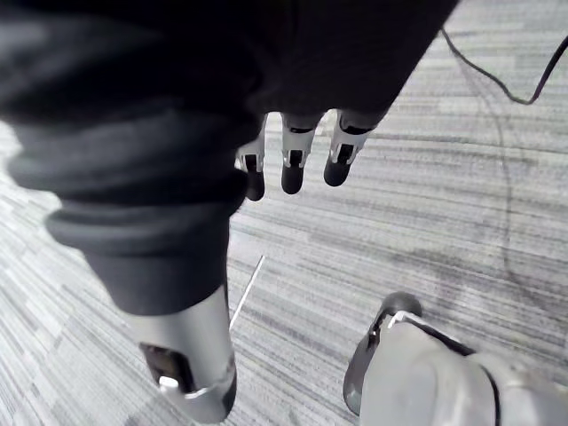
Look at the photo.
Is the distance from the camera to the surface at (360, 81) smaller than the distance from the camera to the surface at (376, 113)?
Yes.

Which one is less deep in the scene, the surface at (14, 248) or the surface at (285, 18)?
surface at (285, 18)

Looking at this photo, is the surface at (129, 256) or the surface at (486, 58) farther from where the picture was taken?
surface at (486, 58)

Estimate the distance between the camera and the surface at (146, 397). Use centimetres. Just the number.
55.6

